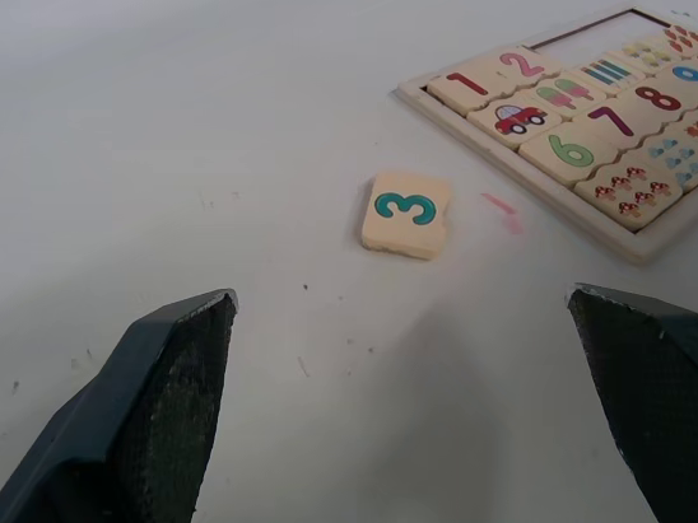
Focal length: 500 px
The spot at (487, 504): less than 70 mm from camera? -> No
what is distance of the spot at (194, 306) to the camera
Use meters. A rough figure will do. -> Approximately 0.09 m.
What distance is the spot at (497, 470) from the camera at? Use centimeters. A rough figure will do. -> About 12 cm from the camera.
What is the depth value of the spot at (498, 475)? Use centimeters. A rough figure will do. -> It's about 12 cm away.
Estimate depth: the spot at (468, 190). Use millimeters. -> Somewhere near 187 mm.
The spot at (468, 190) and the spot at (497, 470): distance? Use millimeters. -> Best guess: 103 mm.
